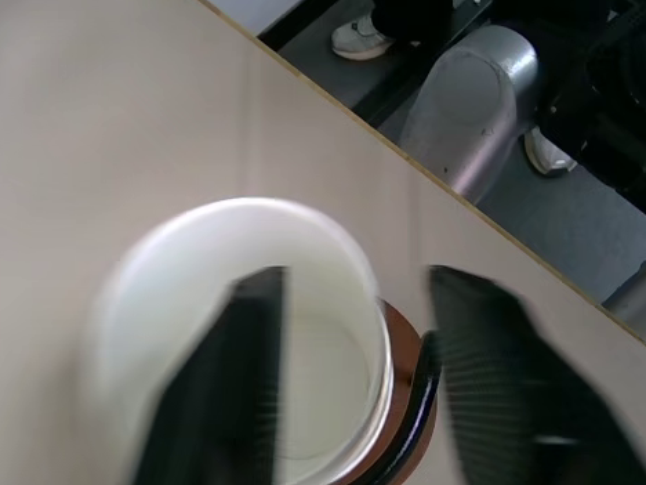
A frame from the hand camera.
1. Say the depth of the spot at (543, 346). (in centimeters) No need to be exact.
8
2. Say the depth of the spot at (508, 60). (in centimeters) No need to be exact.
40
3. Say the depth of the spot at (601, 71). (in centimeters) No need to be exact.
39
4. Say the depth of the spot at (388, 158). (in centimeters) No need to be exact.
31
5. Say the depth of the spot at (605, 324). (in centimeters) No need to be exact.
27
